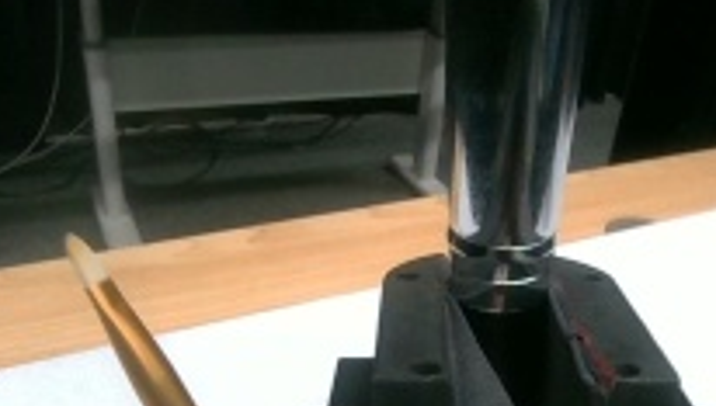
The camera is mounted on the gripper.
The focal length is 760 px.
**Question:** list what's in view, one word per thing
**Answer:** cylinder, gripper, brush, table, cables

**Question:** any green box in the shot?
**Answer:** No, no green box.

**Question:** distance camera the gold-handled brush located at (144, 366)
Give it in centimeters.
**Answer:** 12.3

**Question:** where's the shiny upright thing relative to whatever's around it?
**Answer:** It's at the black gripper jaws, to the right of the gold pointed item.

